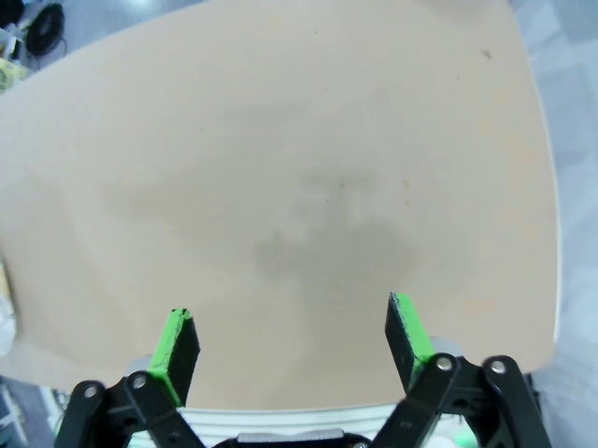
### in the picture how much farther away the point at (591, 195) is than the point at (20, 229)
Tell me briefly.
The point at (591, 195) sits 0.149 m further back.

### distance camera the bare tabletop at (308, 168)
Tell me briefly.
Estimated at 0.403 m.

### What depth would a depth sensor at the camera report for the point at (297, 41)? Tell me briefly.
Depth: 0.395 m.

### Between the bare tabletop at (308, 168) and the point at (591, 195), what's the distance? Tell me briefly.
Around 0.737 m.

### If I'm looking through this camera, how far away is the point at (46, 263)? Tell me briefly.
Estimated at 0.452 m.

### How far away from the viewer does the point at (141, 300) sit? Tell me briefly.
Close to 0.435 m.

